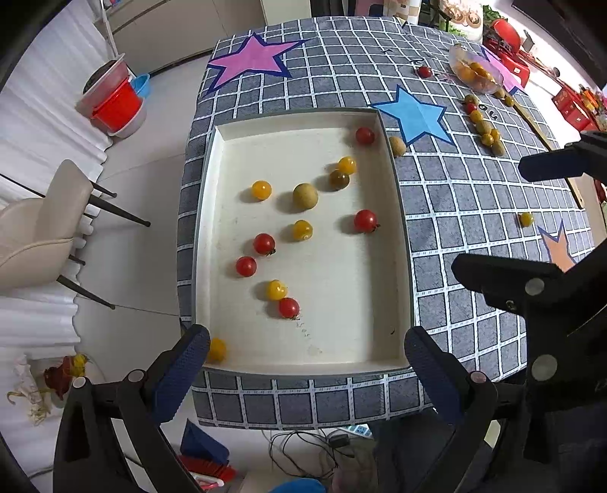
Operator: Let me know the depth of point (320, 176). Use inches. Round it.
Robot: 10 in
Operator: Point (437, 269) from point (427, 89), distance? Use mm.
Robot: 305 mm
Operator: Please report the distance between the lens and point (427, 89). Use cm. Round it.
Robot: 28 cm
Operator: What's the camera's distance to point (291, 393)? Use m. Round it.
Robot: 0.22 m
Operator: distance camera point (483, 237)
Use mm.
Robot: 229 mm
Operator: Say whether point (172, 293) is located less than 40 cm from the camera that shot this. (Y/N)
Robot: N
